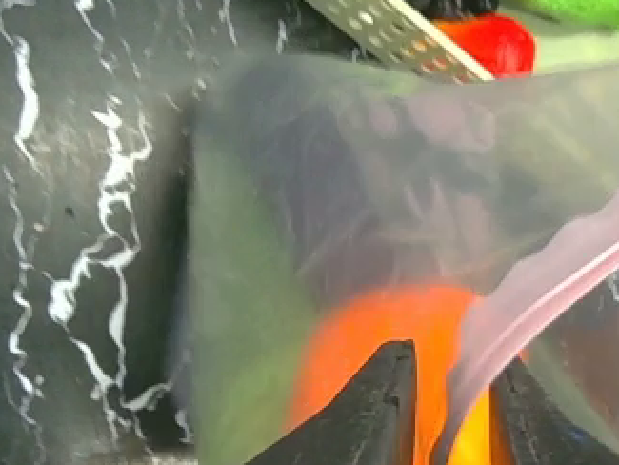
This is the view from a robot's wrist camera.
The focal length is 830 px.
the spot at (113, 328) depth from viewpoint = 17.6 inches.
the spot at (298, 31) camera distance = 19.1 inches.
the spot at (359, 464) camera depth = 3.5 inches.
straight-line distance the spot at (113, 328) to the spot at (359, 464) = 14.7 inches.
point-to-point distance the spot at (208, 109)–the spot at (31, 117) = 3.4 inches.
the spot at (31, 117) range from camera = 17.2 inches.
